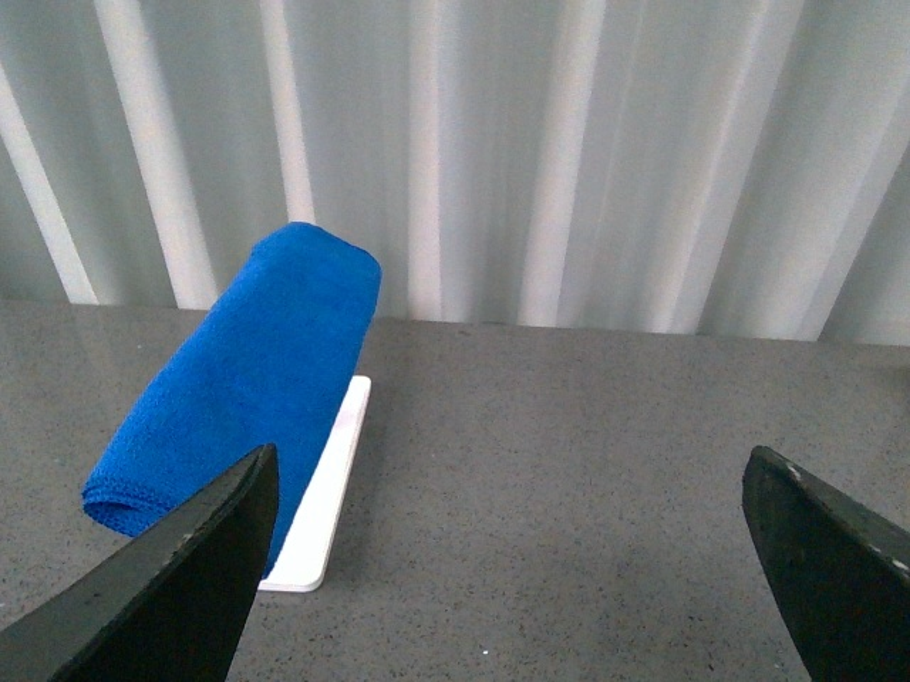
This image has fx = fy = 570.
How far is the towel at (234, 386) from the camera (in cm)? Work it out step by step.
Physical size: about 10.2 cm
Edges: (170, 359), (331, 427)
Apparent size = sqrt((331 - 170)^2 + (427 - 359)^2) = 175 px
Depth = focal length * physical size / apparent size = 570 * 10.2 / 175 = 33.2 cm
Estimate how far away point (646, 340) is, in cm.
70.0
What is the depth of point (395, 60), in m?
0.558
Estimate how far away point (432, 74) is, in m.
0.555
